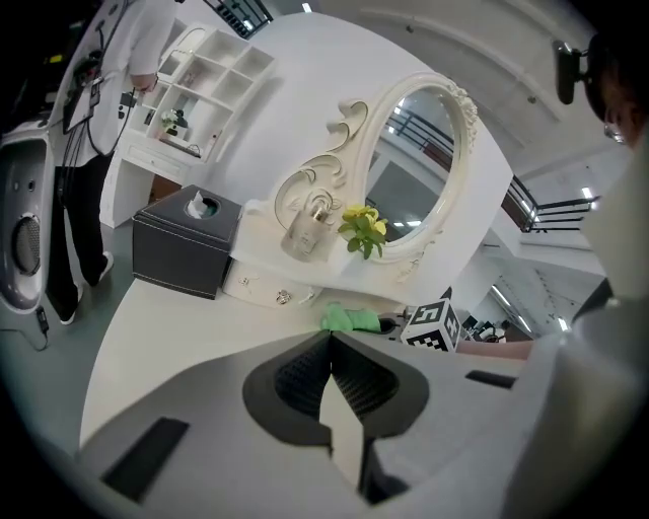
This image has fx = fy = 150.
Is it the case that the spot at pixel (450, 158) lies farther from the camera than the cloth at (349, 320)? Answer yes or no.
yes
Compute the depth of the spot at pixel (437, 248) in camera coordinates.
I'd estimate 2.1 ft.
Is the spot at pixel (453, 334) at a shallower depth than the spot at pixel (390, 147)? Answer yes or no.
yes
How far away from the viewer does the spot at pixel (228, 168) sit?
Maybe 3.9 ft.
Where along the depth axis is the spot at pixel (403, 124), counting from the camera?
About 8.0 ft.
